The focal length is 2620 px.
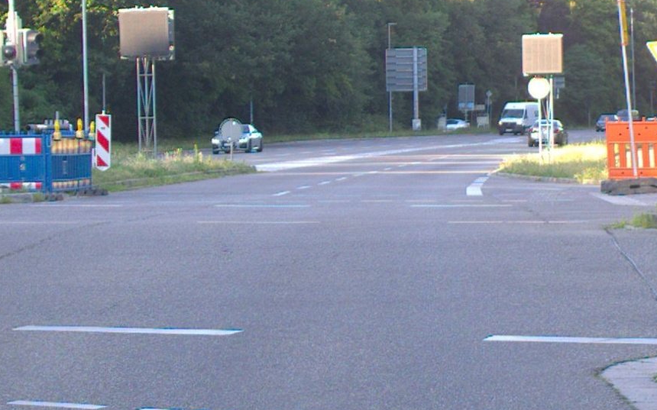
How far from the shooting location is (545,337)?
50.5 feet

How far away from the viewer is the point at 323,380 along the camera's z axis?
13.3 metres

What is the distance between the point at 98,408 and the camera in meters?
12.3

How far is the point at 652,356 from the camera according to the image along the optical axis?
47.0 feet

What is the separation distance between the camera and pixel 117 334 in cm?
1607

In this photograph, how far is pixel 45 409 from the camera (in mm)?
12283

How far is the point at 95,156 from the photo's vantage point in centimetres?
4324

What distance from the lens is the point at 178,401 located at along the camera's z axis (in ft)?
41.7
